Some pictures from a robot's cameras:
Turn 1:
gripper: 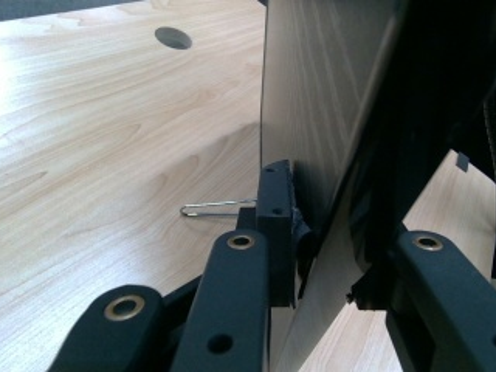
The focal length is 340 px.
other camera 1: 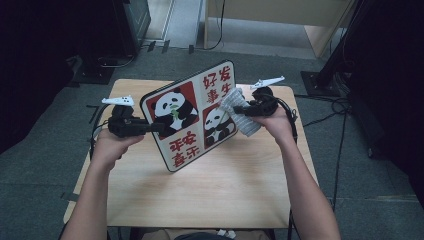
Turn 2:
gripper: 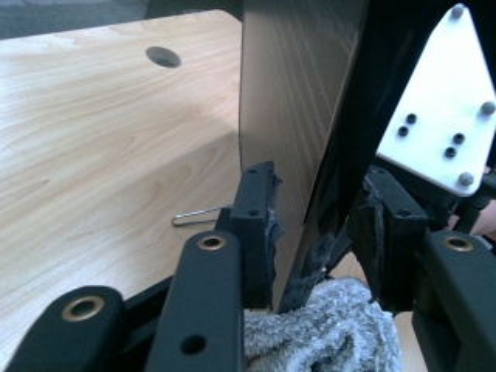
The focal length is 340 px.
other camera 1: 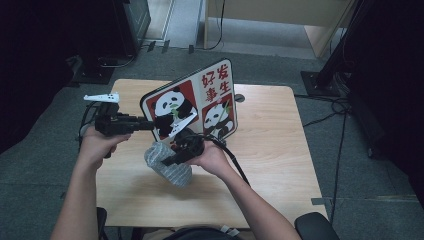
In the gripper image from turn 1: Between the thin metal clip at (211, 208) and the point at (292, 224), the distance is 23.6 centimeters.
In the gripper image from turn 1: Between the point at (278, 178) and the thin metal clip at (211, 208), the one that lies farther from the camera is the thin metal clip at (211, 208).
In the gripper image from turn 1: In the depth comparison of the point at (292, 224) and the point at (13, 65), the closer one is the point at (292, 224).
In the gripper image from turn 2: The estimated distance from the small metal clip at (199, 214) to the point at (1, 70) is 25.2 centimeters.
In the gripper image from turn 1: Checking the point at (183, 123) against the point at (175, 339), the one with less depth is the point at (175, 339).
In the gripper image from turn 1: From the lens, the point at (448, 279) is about 6.1 centimeters away.
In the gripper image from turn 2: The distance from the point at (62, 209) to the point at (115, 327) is 26.6 centimeters.
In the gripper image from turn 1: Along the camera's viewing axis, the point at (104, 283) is 24.8 centimeters out.
